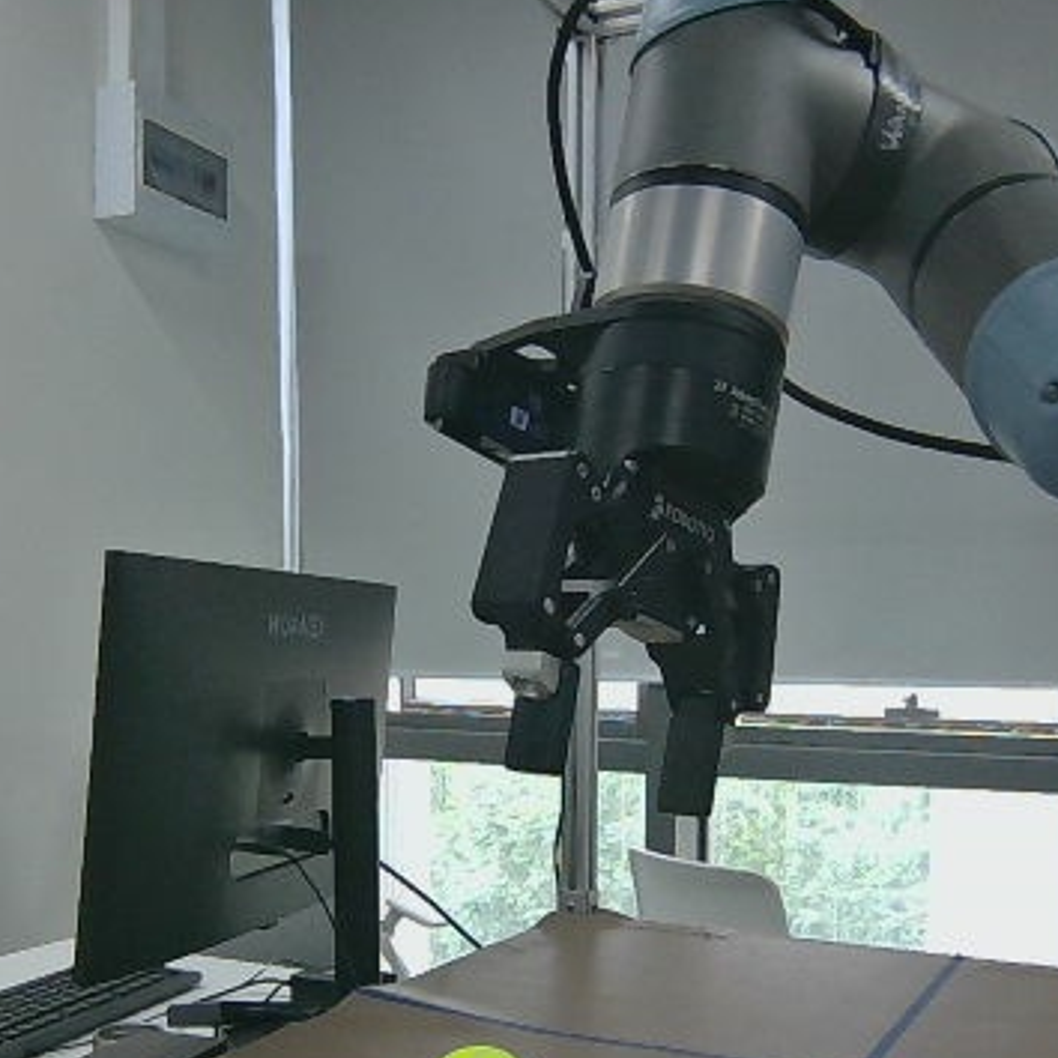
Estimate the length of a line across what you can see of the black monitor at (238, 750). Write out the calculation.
Real span ≈ 31.0 cm
Opposite edges: (224, 938), (252, 569)
Apparent span = √((252 − 224)² + (938 − 569)²) = 370 px
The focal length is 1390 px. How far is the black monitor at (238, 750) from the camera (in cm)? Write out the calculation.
Distance = focal length × real span ÷ apparent span = 1390 × 31.0 ÷ 370 = 116.5 cm
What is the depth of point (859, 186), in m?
0.51
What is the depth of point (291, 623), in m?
1.25
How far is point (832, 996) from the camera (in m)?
1.12
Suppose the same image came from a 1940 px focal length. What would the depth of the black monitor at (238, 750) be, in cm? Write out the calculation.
Distance = focal length × real span ÷ apparent span = 1940 × 31.0 ÷ 370 = 162.5 cm
